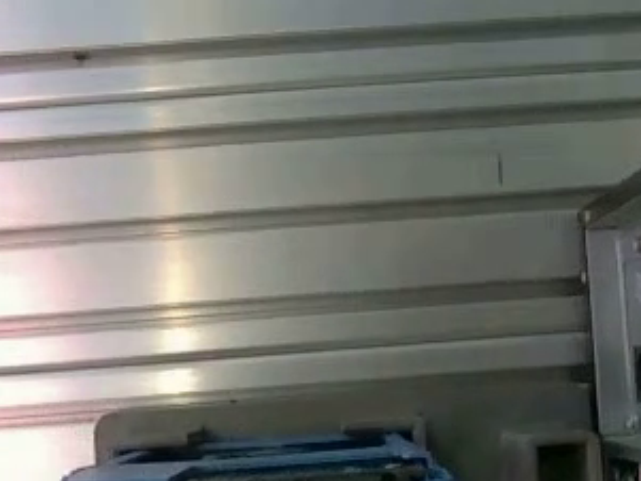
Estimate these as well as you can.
The surface at 529,286 appears at a camera distance of 0.38 m.
In this image, the depth of the surface at 324,73 is roughly 0.40 m.
The camera sees the surface at 484,377 at a depth of 0.38 m.
The distance of the surface at 593,158 from the surface at 329,218 is about 0.12 m.
The scene depth at the surface at 177,426 is 0.36 m.
Along the camera's viewing axis, the surface at 593,158 is 0.39 m out.
